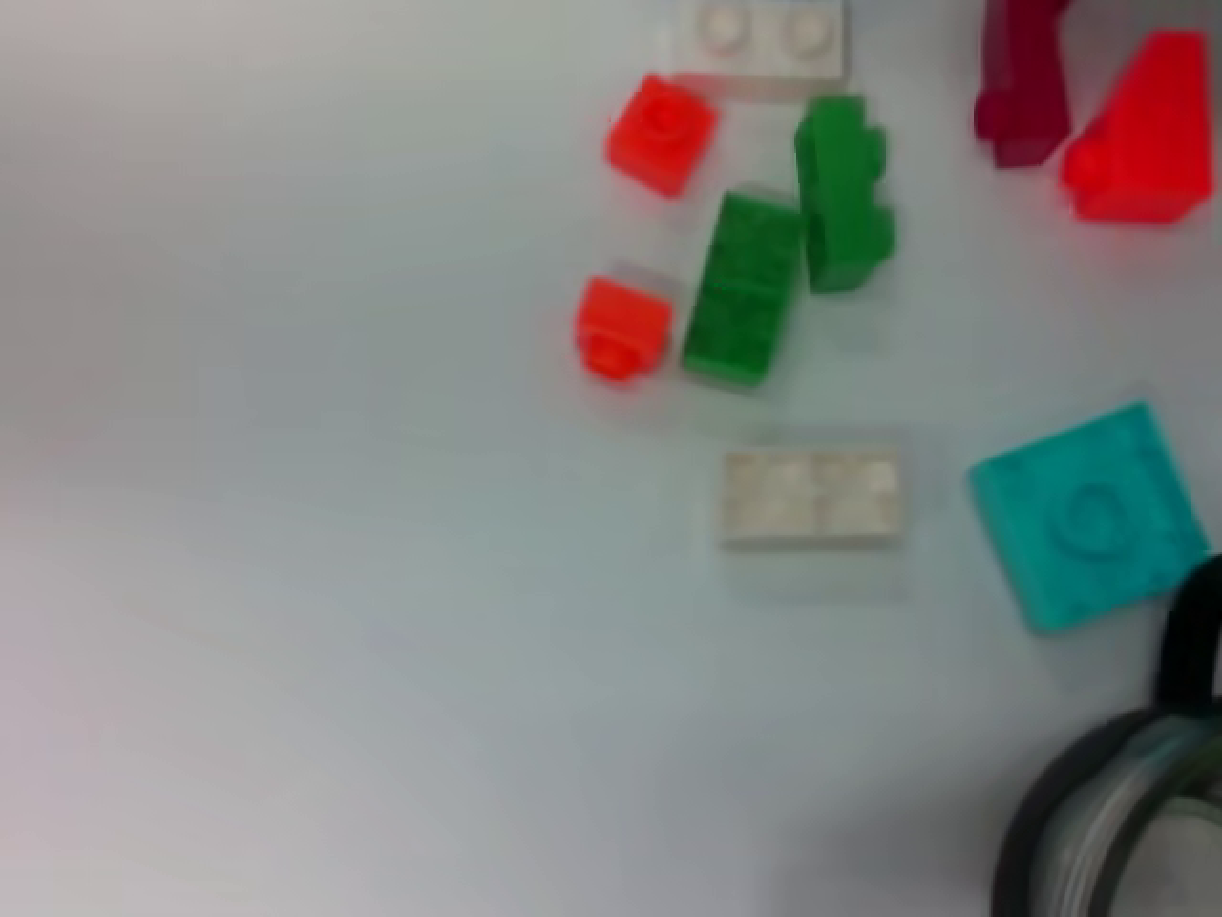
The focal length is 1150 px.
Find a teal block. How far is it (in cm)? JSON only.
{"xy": [1089, 516], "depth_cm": 19.9}
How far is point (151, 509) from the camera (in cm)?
20.1
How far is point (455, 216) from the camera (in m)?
0.212
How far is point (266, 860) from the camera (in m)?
0.191
